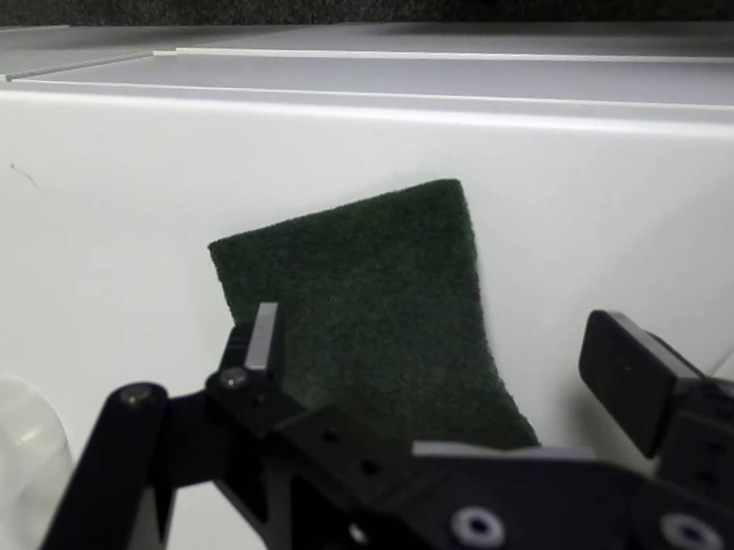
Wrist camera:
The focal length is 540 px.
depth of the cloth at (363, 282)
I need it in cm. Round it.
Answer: 23 cm
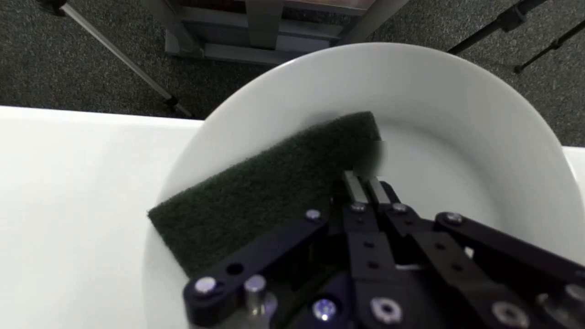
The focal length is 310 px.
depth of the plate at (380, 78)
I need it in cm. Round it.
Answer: 16 cm
